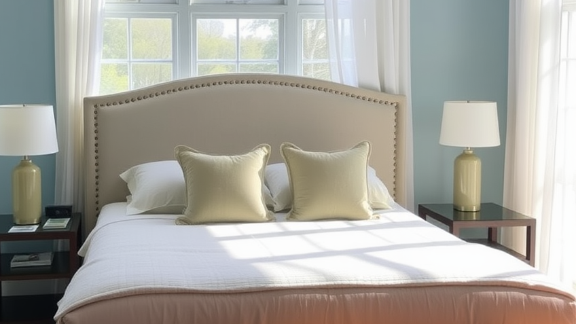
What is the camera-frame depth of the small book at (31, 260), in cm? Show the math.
Opposite edges: (10, 261), (53, 258)
Real span across the view ≈ 22.4 cm
Span in pixels = √((53 − 10)² + (261 − 258)²) = 43 px
Focal length ≈ 810 px
Distance = focal length × real span / span in pixels = 810 × 22.4 / 43 = 422.0 cm
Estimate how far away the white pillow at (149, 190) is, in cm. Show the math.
Opposite edges: (120, 177), (183, 177)
Real span across the view ≈ 31.2 cm
Span in pixels = 183 − 120 = 63 px
Distance = focal length × real span / span in pixels = 810 × 31.2 / 63 = 401.1 cm
